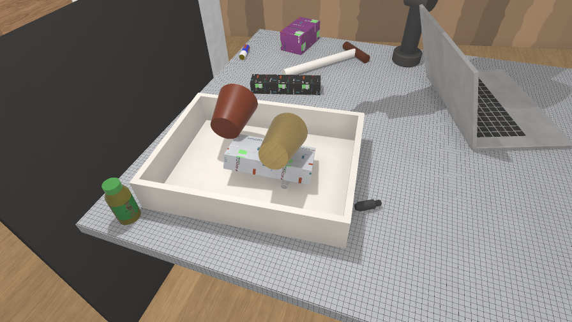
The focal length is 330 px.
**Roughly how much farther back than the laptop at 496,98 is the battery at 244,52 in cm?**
Approximately 20.1 cm

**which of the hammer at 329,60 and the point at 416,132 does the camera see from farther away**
The hammer at 329,60

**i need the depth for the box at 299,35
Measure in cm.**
Approximately 105.0 cm

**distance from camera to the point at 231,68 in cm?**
Approximately 104.0 cm

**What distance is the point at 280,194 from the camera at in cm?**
Approximately 67.1 cm

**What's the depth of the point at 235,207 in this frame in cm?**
Approximately 57.8 cm

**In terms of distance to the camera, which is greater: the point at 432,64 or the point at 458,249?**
The point at 432,64

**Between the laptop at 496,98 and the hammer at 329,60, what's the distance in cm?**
Approximately 46.8 cm

